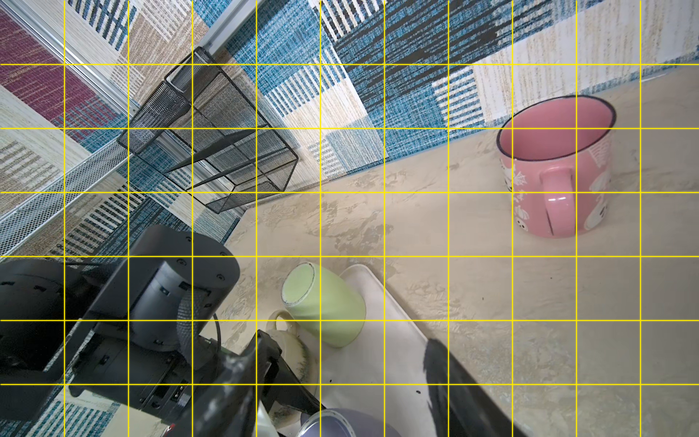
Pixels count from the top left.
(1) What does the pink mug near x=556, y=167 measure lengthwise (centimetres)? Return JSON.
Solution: {"estimate_cm": 13.8}
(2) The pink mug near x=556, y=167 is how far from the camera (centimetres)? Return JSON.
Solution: {"estimate_cm": 21.2}
